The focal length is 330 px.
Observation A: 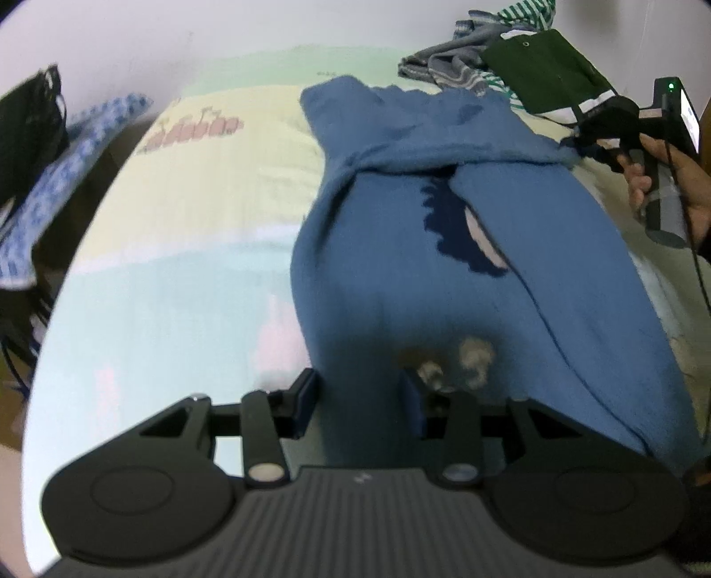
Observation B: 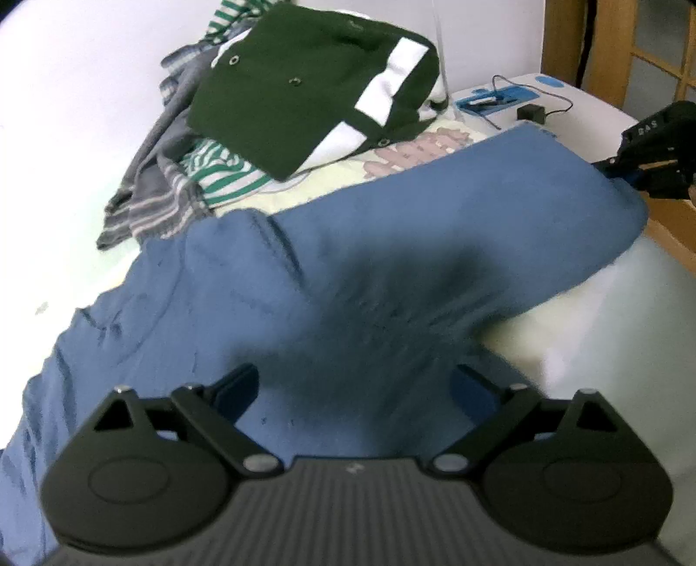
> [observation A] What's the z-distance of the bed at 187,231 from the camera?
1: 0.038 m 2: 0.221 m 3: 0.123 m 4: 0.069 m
2
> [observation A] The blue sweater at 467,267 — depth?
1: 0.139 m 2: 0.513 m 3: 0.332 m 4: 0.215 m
4
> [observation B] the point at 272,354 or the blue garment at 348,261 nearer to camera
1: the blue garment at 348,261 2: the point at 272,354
2
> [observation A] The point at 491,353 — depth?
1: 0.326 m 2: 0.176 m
2
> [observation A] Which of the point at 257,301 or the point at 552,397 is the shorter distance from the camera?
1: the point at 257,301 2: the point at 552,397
2
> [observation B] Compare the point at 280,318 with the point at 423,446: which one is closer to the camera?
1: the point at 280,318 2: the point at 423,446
2
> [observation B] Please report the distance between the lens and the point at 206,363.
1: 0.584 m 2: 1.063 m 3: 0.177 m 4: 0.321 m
3
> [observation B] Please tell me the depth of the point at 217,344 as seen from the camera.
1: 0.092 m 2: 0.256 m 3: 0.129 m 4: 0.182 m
4
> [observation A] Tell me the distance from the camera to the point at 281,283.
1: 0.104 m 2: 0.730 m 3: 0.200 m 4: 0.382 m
3
